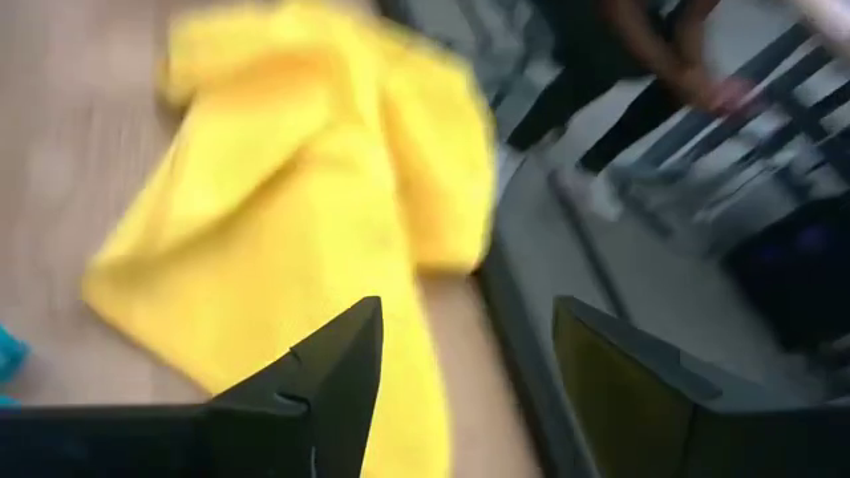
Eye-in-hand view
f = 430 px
Question: how far is the yellow towel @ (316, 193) in front of gripper along the direction its pointing
Report lengths in inches. Tell me briefly.
Answer: 3.3 in along the approach axis.

Question: Which way and how far, horizontally and vertically, to line the fingers up with the yellow towel in inches? Reply in plain English.
Answer: 2.3 in to the left and 0.4 in up, then it's aligned.

